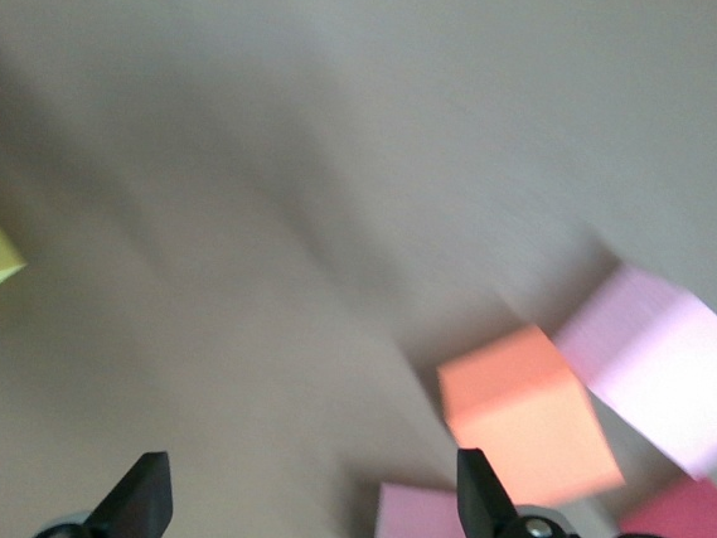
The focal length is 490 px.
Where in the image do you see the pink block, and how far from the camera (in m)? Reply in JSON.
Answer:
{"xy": [659, 363], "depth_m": 0.216}

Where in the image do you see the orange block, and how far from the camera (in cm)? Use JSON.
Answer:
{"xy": [527, 413], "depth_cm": 22.4}

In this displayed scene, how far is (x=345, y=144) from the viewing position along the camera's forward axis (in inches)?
10.21

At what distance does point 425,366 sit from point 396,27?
183 millimetres

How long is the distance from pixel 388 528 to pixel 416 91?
0.766ft

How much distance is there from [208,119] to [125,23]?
0.209ft

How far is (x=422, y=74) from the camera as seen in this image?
250 mm

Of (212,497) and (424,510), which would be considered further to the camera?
(212,497)

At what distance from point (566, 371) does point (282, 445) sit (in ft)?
0.569

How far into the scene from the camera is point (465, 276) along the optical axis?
272mm

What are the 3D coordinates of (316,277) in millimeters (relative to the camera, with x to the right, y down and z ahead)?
(-24, 5, 276)

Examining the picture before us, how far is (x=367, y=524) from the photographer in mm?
308

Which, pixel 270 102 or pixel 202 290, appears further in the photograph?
pixel 202 290

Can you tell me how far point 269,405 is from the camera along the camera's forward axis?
295 mm

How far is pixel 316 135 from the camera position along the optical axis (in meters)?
0.259

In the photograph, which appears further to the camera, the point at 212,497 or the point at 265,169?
the point at 212,497

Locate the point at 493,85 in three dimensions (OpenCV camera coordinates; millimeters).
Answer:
(68, -93, 249)

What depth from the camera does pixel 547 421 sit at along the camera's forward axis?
0.224 metres

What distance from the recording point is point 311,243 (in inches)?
10.72
